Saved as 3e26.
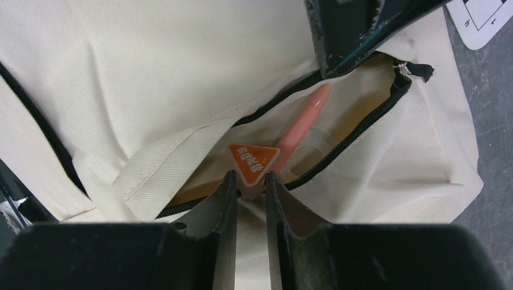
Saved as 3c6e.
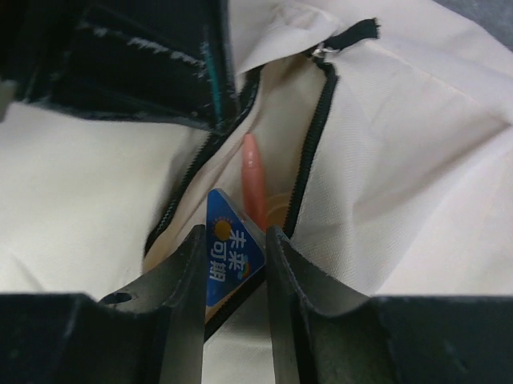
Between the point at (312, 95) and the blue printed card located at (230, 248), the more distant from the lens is the point at (312, 95).
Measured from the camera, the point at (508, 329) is three centimetres away.
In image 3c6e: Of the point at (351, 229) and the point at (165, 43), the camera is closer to the point at (165, 43).
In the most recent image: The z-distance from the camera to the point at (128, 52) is nine centimetres.
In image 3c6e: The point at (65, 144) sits sixteen centimetres from the camera.
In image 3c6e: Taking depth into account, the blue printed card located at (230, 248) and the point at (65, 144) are nine centimetres apart.
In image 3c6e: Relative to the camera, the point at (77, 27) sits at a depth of eight centimetres.
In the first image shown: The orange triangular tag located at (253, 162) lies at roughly fifteen centimetres from the camera.
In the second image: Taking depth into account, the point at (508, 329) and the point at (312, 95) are fifteen centimetres apart.
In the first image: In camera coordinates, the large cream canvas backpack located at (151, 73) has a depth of sixteen centimetres.
